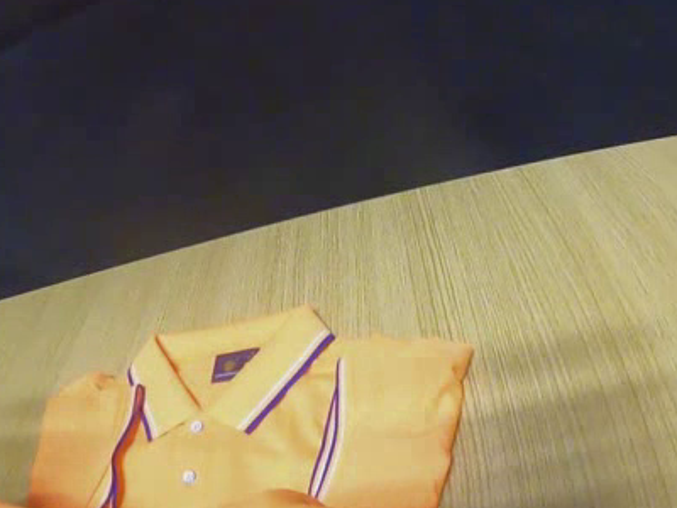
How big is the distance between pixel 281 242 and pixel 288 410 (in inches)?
8.68

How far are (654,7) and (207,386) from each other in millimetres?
503

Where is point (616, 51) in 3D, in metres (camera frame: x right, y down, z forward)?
(0.240, -0.196, 0.387)

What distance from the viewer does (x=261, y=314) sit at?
44.1 cm

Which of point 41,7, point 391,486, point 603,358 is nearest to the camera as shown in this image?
point 391,486

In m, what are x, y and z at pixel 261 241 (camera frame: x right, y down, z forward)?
(-0.076, -0.015, 0.533)

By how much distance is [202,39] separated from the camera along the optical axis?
1.277 feet

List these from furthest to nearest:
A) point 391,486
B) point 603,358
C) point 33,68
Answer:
point 33,68, point 603,358, point 391,486

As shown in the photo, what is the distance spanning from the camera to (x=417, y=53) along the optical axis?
401mm

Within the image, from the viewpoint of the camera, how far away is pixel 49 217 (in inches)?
20.85

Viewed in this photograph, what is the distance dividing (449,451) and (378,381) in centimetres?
7.5

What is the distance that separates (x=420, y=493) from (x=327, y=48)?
0.356 meters

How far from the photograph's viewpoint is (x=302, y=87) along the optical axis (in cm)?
42.5

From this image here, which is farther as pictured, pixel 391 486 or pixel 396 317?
pixel 396 317

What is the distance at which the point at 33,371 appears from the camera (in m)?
0.470

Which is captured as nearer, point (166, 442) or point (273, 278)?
point (166, 442)

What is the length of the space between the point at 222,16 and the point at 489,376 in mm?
347

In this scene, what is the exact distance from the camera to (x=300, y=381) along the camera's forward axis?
0.360 meters

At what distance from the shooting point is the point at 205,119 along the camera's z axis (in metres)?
0.448

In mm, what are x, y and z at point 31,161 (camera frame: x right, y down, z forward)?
(-299, -112, 470)

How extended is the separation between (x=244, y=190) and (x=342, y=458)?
12.24 inches

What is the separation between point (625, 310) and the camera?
0.332 m
